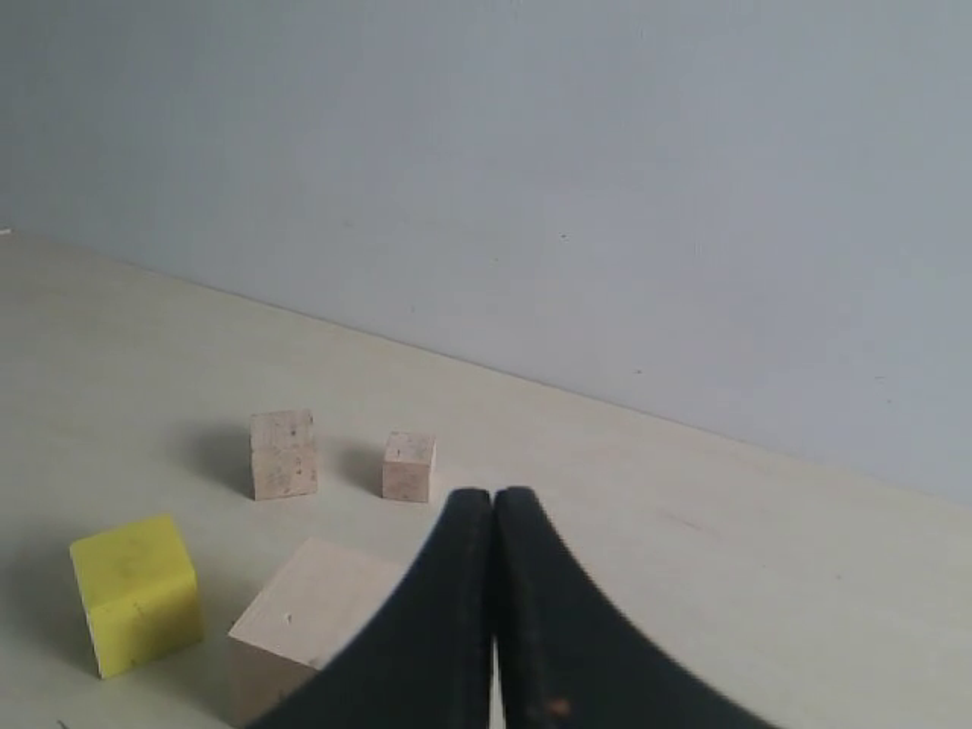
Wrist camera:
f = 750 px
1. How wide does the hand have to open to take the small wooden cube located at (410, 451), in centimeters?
Maybe 3.9 cm.
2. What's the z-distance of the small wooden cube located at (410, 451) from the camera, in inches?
24.2 in, roughly.
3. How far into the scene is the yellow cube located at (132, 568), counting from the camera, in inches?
Estimated at 18.0 in.
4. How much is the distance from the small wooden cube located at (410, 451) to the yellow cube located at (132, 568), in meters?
My estimate is 0.223 m.
